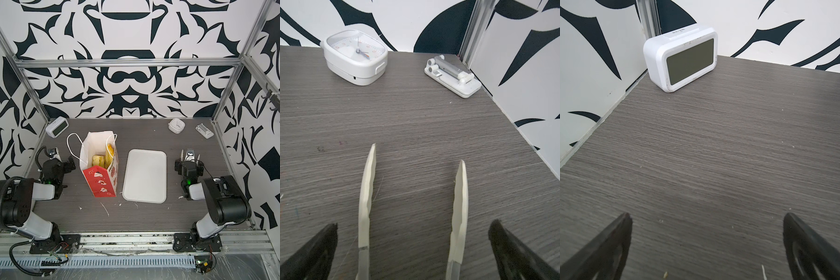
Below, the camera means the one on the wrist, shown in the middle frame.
State whether the analog clock at <356, 60> appears left or right of the gripper. left
depth from camera for the analog clock at <356, 60>
(in inches) roughly 9.8 inches
In the gripper frame, how far must I translate up or down so I'm aligned with the analog clock at <356, 60>, in inches? 3.2 inches up
